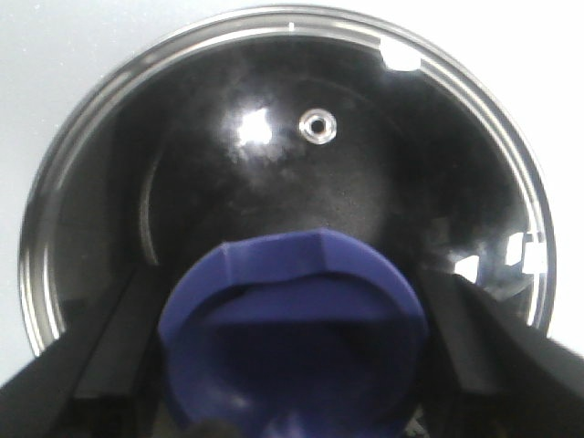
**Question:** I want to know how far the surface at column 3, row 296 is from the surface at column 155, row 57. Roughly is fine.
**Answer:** around 18 centimeters

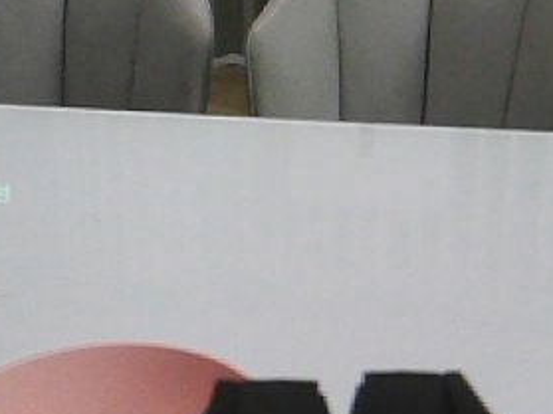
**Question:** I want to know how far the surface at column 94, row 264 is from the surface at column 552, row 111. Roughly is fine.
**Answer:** around 74 centimeters

